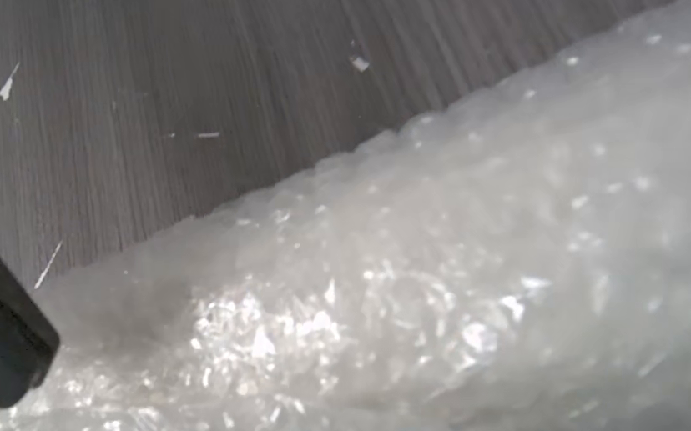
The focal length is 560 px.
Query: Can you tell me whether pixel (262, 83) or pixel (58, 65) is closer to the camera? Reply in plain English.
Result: That's pixel (262, 83).
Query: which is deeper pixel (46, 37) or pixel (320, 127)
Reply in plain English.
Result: Pixel (46, 37), by depth.
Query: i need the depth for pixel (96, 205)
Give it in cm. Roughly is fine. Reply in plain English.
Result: 22 centimetres, roughly.
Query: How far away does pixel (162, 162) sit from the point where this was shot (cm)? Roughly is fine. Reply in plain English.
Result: Depth: 22 centimetres.
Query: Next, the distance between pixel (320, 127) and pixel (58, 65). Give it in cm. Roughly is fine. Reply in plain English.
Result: approx 14 centimetres
